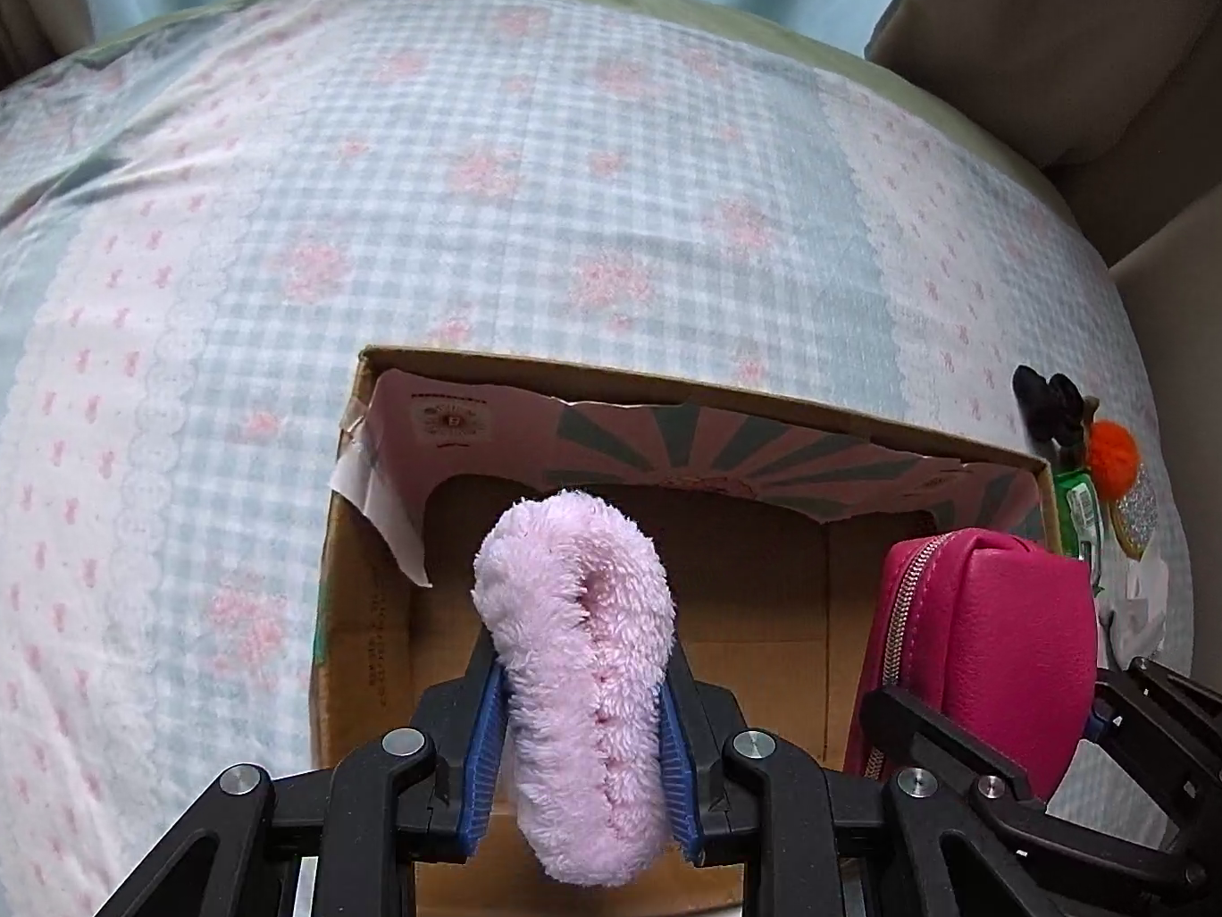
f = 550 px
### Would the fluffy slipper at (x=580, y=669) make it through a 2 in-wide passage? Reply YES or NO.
YES

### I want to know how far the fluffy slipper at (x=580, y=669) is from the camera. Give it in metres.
about 0.090 m

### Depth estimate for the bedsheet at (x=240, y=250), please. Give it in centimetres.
about 24.8 cm

